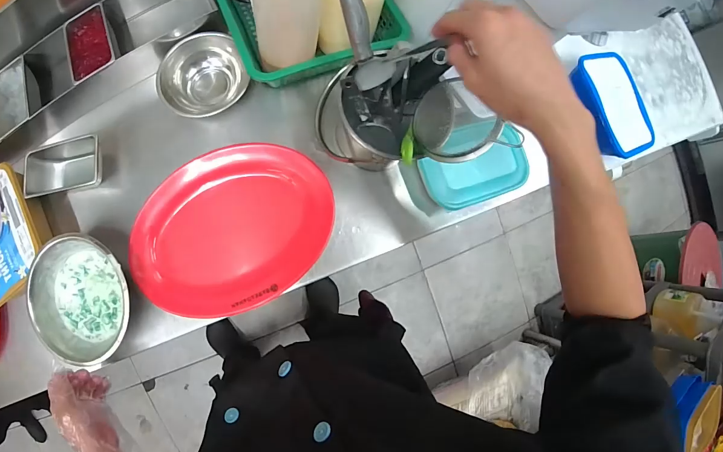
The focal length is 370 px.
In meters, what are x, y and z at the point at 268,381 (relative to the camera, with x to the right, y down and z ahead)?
(-0.100, 0.171, 0.376)

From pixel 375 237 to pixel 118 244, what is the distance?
0.368 meters

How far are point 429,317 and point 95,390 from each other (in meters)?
1.219

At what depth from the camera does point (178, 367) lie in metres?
1.241

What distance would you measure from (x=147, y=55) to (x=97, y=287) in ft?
1.208

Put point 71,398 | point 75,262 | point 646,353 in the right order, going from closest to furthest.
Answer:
point 646,353, point 71,398, point 75,262

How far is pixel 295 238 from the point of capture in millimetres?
482

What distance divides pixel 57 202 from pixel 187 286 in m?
0.279

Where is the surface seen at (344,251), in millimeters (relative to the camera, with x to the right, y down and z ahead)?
(-24, 35, 512)

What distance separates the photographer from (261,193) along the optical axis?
47.5 centimetres

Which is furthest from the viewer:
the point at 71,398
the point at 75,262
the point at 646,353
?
the point at 75,262

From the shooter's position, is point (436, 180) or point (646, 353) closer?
point (646, 353)

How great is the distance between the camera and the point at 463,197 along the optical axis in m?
0.507

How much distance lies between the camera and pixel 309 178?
48.9cm

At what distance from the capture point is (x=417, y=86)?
42.2 cm

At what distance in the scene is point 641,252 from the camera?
4.745 feet

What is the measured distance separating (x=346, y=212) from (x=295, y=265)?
10.5 centimetres

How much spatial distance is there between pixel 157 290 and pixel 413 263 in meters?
1.073

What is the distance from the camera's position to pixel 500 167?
520 mm

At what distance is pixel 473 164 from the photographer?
20.19 inches

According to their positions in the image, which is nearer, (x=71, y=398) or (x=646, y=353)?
(x=646, y=353)

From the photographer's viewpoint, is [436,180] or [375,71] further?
[436,180]

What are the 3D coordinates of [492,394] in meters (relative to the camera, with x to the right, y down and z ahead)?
(0.443, 0.526, 1.067)
